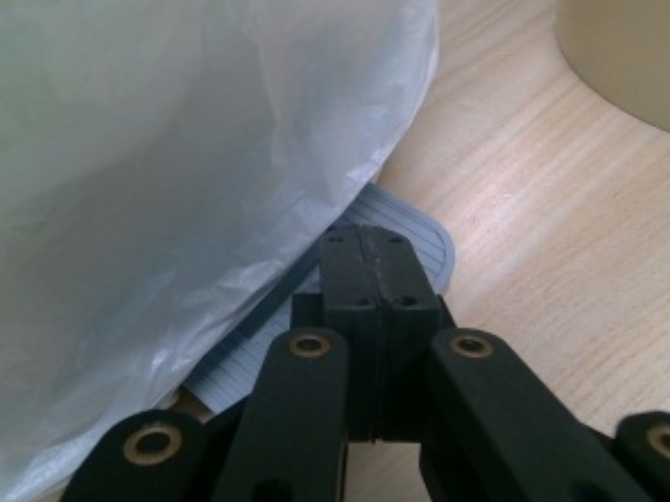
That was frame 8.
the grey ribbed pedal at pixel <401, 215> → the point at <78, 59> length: 8cm
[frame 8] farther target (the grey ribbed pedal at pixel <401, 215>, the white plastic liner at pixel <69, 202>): The grey ribbed pedal
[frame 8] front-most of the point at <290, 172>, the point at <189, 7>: The point at <189, 7>
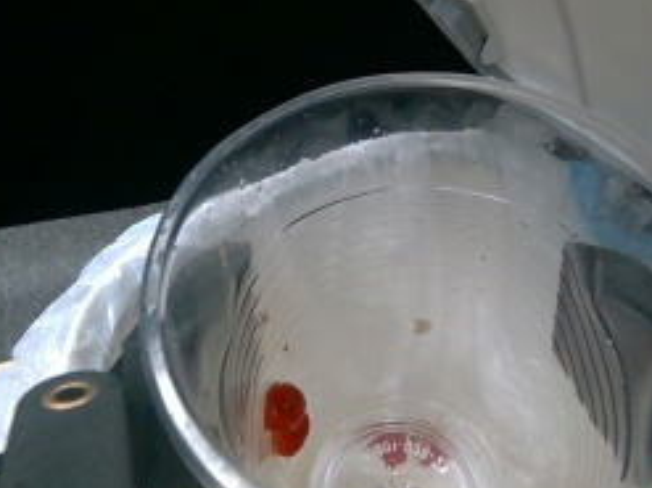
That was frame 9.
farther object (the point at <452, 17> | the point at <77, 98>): The point at <77, 98>
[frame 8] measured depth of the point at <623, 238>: 12cm
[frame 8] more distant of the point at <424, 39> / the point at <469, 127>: The point at <469, 127>
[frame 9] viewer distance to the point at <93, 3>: 97cm
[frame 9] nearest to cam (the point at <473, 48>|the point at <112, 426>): The point at <112, 426>
